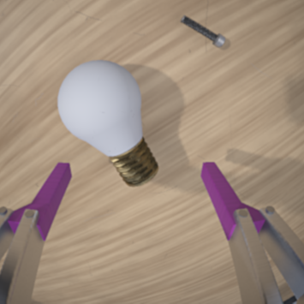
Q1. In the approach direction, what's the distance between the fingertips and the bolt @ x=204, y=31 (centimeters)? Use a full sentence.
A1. For the fingertips to be even with the bolt @ x=204, y=31, the arm must advance 2.9 centimeters.

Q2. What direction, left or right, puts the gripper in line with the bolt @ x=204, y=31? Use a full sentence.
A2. From the hand's current position, the bolt @ x=204, y=31 is to the right.

